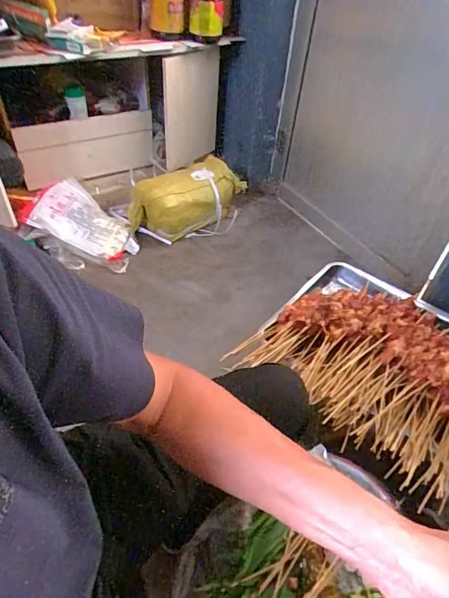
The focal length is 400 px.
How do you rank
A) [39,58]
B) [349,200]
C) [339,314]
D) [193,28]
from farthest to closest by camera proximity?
[349,200], [193,28], [39,58], [339,314]

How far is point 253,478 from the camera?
339 mm

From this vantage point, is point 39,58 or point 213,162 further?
point 213,162

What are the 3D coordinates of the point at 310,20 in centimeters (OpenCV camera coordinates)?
(28.4, -91.7, 130.1)

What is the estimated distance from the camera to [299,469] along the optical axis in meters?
0.33

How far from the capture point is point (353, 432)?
1.958 feet

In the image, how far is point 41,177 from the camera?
1.30m

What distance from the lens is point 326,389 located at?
631mm

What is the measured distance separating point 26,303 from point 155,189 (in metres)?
1.17

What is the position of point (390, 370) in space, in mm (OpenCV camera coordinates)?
(271, 117, 647)

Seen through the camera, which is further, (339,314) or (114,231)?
(114,231)

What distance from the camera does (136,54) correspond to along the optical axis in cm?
111.6

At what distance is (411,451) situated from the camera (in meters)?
0.59

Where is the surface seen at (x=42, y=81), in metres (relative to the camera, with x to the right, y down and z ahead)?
(-0.527, -0.632, 1.147)

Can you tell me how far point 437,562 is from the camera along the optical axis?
274 millimetres

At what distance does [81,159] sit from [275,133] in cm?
78.1

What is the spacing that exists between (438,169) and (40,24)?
3.827 feet

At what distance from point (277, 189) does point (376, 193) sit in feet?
1.33

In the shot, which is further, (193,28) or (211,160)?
(211,160)

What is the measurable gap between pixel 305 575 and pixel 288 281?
0.91 metres

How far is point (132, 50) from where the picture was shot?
1109mm

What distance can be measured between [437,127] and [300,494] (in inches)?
46.55

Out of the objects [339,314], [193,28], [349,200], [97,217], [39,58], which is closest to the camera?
[339,314]
